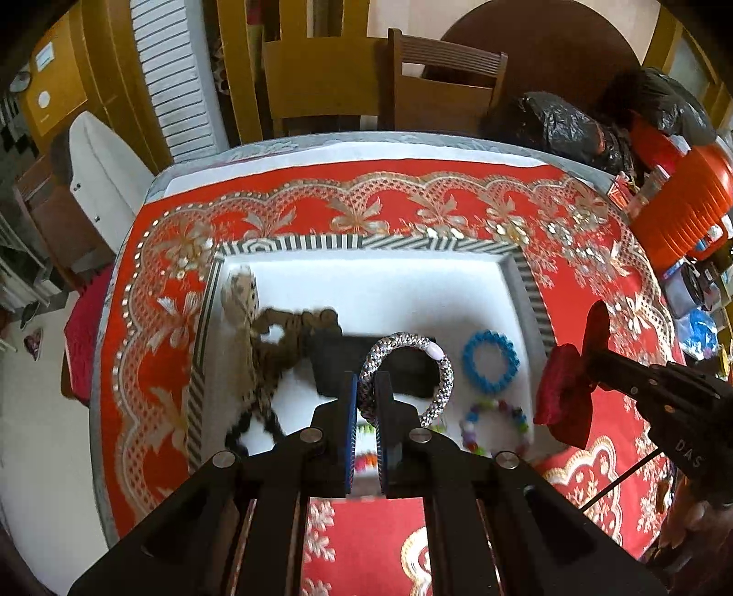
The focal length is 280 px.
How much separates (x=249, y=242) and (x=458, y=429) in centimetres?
26.5

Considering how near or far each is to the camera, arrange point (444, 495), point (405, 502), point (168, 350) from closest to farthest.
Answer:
point (444, 495)
point (405, 502)
point (168, 350)

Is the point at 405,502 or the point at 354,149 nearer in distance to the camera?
the point at 405,502

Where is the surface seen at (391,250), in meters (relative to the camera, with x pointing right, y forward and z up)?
(0.025, 0.287, 0.060)

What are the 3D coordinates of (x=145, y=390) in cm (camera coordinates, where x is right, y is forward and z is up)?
(-22.7, 21.3, -8.5)

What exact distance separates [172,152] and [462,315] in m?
1.076

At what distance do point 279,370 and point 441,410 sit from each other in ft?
0.473

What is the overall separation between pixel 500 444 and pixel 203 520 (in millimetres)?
250

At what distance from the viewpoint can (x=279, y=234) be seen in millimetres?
311

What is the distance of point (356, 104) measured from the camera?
0.701 meters

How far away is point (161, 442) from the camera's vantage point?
7.61 inches

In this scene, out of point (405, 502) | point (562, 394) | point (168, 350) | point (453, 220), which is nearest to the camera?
point (562, 394)

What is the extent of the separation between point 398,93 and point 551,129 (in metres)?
0.443

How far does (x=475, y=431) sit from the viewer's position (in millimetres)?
222

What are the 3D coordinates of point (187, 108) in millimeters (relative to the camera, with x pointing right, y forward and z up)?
(-586, 602, 648)

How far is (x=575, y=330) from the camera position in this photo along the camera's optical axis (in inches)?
11.11

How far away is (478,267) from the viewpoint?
11.99 inches

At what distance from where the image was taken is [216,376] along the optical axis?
22.1cm

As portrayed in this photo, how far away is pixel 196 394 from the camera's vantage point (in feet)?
0.640

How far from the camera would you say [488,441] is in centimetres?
21.8

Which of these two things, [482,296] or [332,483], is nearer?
[332,483]

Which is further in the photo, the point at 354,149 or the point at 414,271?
the point at 354,149

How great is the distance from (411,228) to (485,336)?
0.155 m
